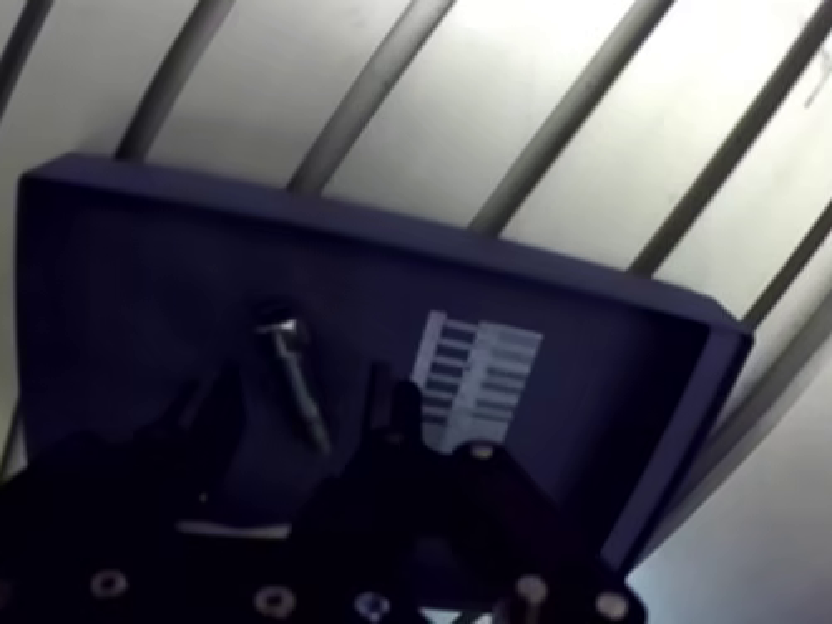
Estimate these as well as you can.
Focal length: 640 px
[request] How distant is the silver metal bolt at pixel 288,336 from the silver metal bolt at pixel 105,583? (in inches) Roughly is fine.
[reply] 4 in.
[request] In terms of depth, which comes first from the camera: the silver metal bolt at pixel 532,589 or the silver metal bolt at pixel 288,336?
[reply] The silver metal bolt at pixel 532,589.
